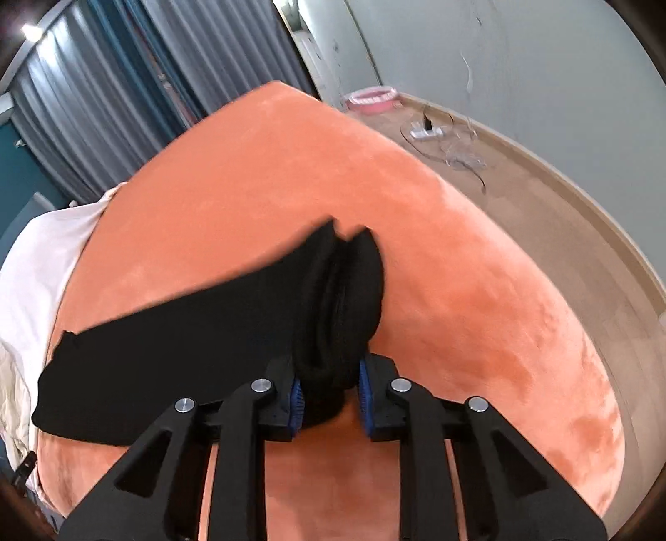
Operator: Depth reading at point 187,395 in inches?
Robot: 6 in
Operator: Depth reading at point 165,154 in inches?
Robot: 36 in
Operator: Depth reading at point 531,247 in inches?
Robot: 24 in
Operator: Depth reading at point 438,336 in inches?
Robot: 5 in
